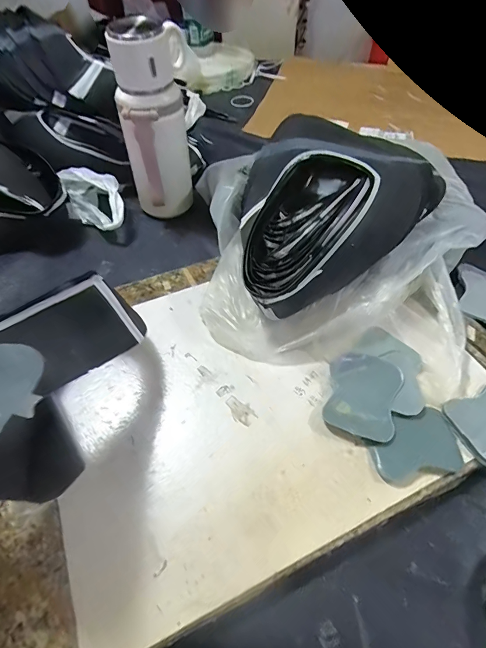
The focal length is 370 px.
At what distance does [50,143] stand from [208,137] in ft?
0.933

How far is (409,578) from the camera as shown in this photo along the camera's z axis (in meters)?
0.270

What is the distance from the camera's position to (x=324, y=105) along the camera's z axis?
0.798m

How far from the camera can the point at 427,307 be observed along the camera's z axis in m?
0.416

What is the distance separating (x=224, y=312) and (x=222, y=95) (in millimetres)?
697

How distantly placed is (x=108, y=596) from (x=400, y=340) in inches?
12.72

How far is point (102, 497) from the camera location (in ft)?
0.966

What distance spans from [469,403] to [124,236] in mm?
459

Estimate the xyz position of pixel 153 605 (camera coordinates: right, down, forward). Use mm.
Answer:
(-59, 185, 247)

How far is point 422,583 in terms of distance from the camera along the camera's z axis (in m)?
0.268

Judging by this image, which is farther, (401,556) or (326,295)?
(326,295)

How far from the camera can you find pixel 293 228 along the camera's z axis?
35.3cm

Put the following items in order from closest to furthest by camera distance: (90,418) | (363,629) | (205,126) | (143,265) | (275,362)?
(363,629), (90,418), (275,362), (143,265), (205,126)

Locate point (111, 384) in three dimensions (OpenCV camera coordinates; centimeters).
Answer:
(-12.6, 5.8, 35.8)

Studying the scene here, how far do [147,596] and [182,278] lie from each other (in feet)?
1.014

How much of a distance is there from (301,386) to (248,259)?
13.1 centimetres

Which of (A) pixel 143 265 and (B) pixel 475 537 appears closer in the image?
(B) pixel 475 537

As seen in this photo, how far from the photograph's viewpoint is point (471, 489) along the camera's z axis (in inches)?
12.08

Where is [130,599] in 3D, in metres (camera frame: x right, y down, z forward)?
(-0.075, 0.184, 0.250)

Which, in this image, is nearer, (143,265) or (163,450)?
(163,450)

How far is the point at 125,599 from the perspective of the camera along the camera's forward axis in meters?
0.250

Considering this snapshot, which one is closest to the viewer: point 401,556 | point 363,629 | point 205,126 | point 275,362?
point 363,629

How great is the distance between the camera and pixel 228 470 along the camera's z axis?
30.6 centimetres
